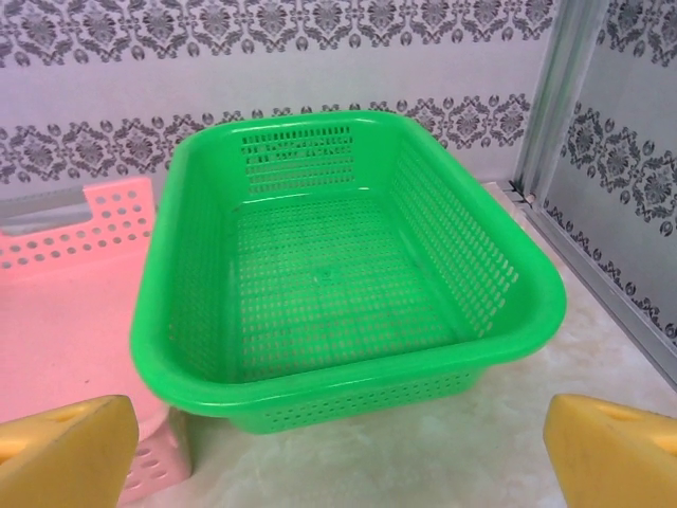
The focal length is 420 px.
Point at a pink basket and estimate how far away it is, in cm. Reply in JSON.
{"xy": [71, 277], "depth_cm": 42.1}
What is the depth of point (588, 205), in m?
0.496
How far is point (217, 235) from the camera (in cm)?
42.7
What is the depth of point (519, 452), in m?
0.274
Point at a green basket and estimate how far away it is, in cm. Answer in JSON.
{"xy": [334, 274], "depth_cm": 41.1}
